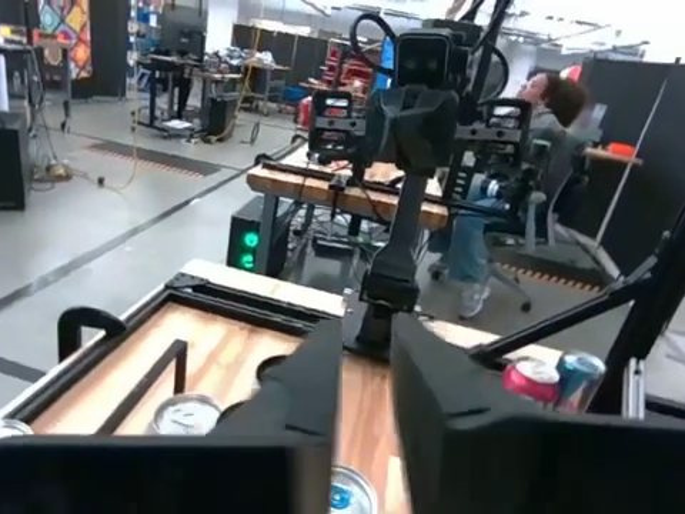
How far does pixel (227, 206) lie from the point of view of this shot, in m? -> 4.006 m from the camera.
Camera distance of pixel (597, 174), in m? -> The depth is 3.918 m.
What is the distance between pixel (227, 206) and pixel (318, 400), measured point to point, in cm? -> I'd say 409.2 cm.
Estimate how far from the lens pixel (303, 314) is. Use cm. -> I'd estimate 82.1 cm.
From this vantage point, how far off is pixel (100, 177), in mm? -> Somewhere near 4130 mm.
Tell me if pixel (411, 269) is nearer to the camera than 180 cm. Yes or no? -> yes
